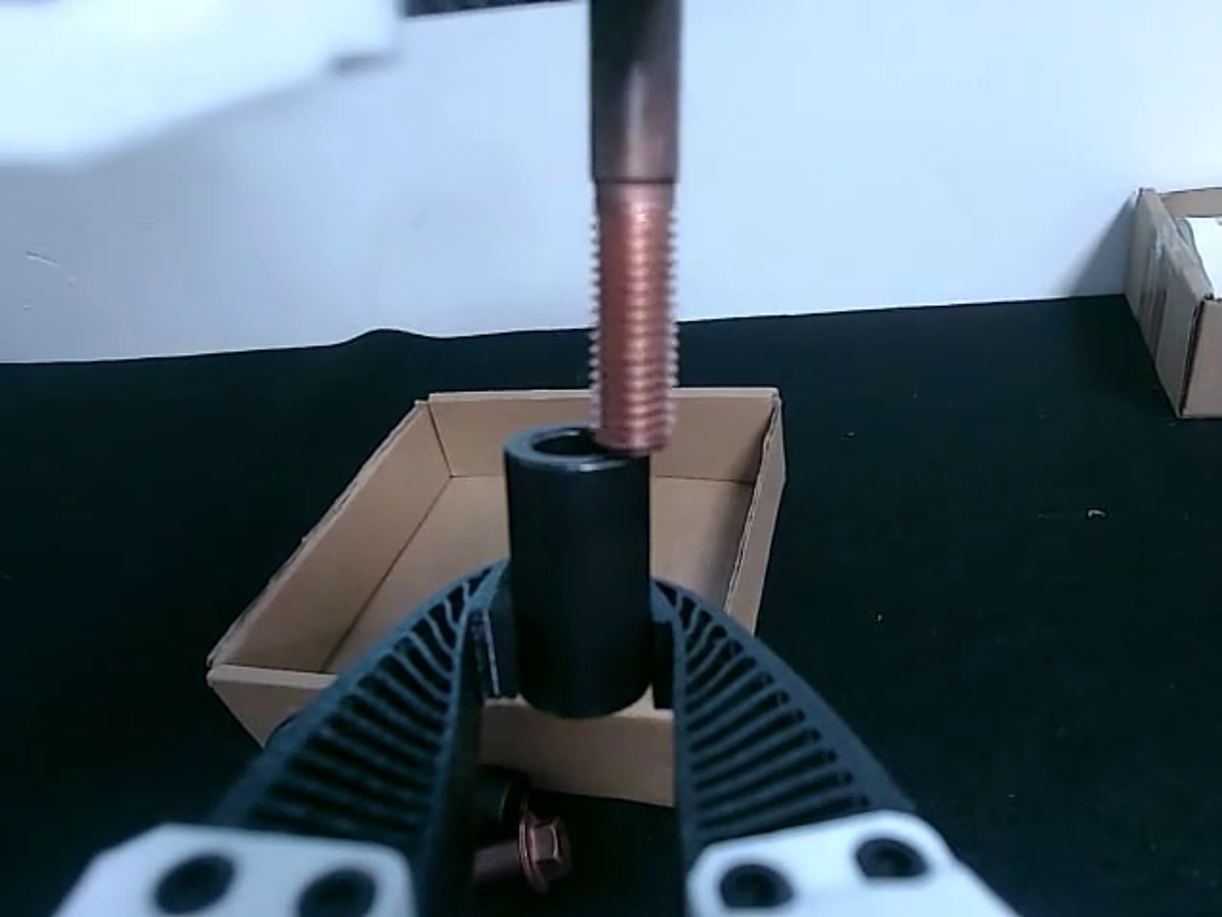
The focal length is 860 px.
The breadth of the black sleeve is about 1.9 cm.
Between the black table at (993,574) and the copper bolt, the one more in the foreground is the copper bolt.
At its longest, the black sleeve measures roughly 4.0 cm.
